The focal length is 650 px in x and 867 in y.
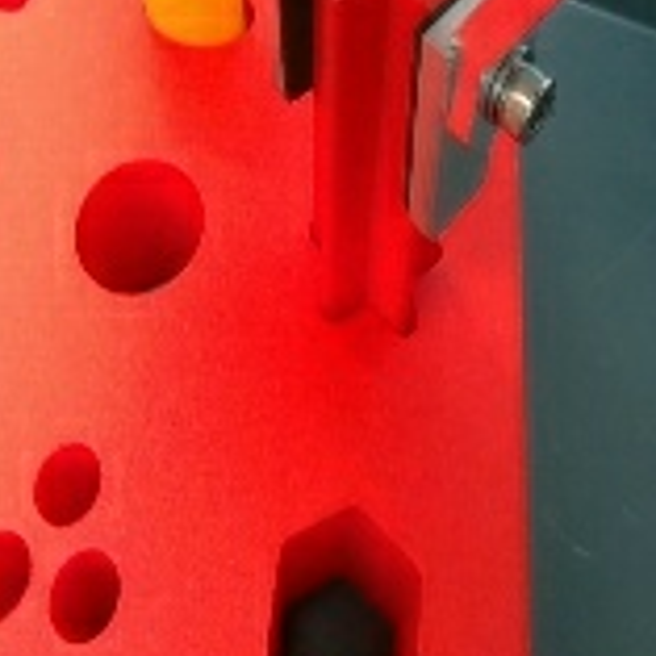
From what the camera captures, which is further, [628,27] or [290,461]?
[628,27]

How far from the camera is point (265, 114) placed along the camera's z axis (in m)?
0.203

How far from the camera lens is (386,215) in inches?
6.02

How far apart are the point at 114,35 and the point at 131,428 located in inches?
4.18

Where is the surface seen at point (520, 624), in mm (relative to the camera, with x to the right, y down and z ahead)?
(43, 50, 150)

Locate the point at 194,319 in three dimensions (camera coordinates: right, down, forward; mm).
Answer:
(-35, -2, 174)

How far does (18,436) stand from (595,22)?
282 mm

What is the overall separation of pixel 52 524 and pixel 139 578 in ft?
0.081

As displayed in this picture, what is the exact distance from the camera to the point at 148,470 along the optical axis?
158 millimetres

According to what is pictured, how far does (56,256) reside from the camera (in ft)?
0.585

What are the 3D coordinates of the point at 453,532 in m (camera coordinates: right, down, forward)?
(0.030, 0.036, 0.157)

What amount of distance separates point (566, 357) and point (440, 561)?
0.345 feet

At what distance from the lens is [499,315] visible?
18.0 cm

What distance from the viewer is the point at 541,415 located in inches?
8.85

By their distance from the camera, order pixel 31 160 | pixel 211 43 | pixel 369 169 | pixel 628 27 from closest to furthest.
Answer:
pixel 369 169
pixel 31 160
pixel 211 43
pixel 628 27

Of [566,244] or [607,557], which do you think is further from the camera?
[566,244]

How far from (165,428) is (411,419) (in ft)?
0.200

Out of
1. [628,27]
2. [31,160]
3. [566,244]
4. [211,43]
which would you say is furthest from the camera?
[628,27]

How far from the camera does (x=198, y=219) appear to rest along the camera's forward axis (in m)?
0.196

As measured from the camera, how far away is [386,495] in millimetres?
159

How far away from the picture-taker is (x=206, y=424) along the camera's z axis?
16.3 centimetres

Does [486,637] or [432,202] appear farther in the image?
[486,637]

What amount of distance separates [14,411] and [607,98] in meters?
0.255
